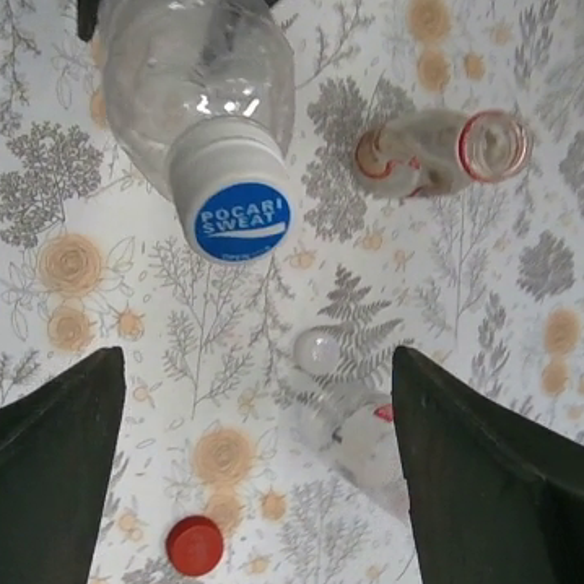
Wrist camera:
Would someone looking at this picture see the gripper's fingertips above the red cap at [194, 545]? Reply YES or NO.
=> YES.
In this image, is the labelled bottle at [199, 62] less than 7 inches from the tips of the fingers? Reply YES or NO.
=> YES
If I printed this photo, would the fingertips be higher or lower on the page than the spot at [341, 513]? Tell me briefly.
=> The fingertips are higher in the photo.
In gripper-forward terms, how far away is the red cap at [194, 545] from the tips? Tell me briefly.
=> The approach-axis offset between the TCP and the red cap at [194, 545] is 6.2 centimetres.
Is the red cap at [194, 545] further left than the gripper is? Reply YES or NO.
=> YES
